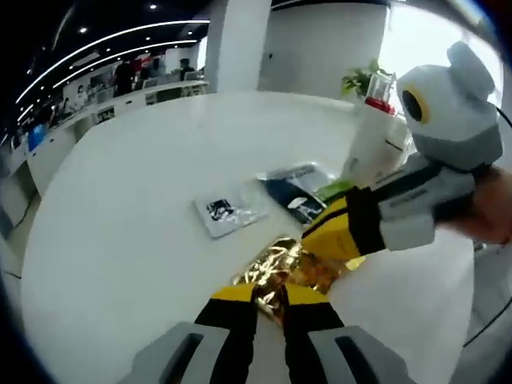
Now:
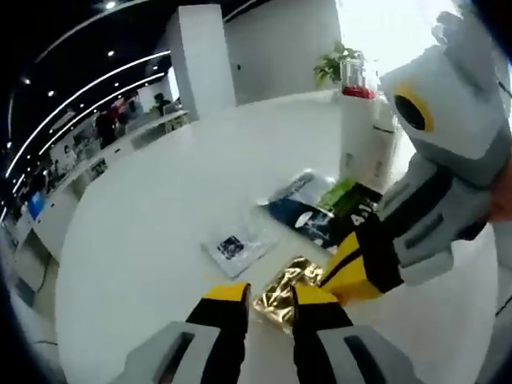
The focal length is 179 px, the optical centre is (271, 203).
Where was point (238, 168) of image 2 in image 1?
[245, 143]
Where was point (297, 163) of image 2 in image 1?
[302, 154]
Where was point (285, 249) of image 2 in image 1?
[274, 225]
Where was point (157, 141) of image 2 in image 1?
[170, 102]
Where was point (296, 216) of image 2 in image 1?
[290, 198]
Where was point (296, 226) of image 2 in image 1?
[289, 206]
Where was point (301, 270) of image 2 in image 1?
[287, 250]
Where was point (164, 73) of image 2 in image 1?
[196, 41]
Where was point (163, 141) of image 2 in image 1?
[176, 104]
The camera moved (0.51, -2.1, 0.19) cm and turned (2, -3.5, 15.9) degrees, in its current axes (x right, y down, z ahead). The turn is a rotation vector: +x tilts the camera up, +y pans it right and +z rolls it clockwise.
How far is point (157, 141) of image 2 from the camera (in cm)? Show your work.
Match in image 1: (170, 102)
Lens distortion: too large to triangulate
Estimated depth ≈ 68.7 cm
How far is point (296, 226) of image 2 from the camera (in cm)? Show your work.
Match in image 1: (289, 206)
Lens distortion: small
Corrected for the turn = (289, 206) rotated by (-2, 3.5, -15.9) degrees = (301, 206)
Parallax in y = 206 - 226 = -20 px
Pixels from centre = 206 - 203 = 3 px
Depth = (focal length * move down - pixels from centre * move ahead) / parallax = (179 * (-2.1) - 3 * 0.19) / (-20) = (-375.9 - 0.57) / (-20) = -376.47 / (-20) = 18.8 cm
